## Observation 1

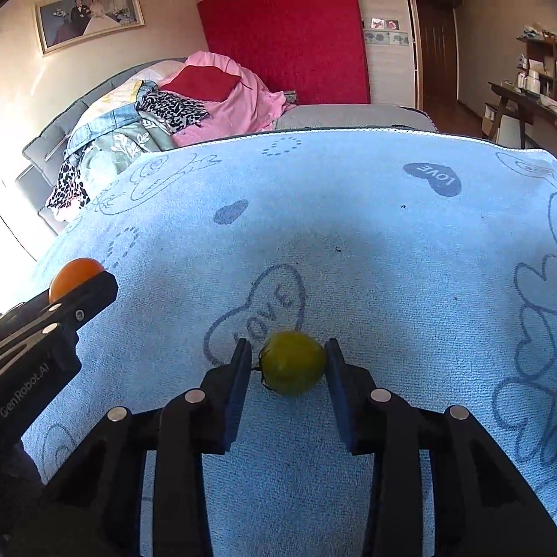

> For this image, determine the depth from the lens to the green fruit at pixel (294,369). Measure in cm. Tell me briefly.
Around 10.5 centimetres.
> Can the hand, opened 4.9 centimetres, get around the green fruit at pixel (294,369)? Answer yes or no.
yes
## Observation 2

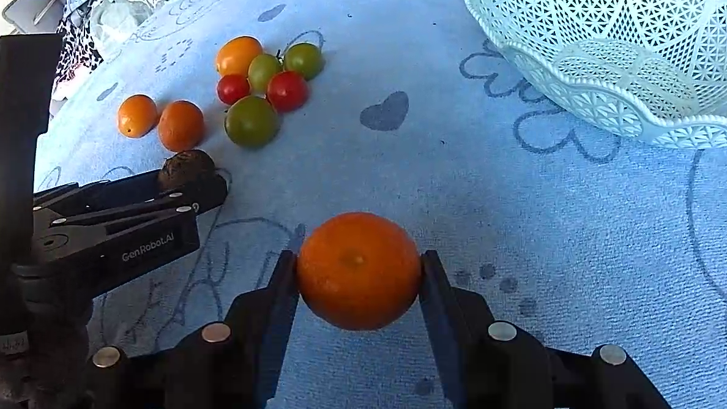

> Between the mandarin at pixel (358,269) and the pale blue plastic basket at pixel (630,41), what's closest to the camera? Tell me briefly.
Looks like the mandarin.
